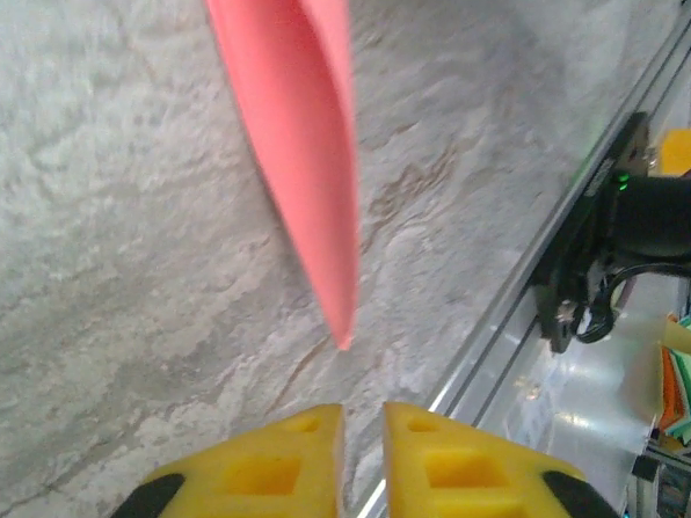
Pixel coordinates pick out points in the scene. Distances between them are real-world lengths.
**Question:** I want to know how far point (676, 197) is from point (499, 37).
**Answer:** about 163 millimeters

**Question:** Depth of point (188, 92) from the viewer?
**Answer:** about 95 millimeters

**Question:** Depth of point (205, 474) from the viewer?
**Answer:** about 64 millimeters

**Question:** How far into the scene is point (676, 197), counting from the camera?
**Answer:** about 261 millimeters

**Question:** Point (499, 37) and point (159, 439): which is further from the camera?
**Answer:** point (499, 37)

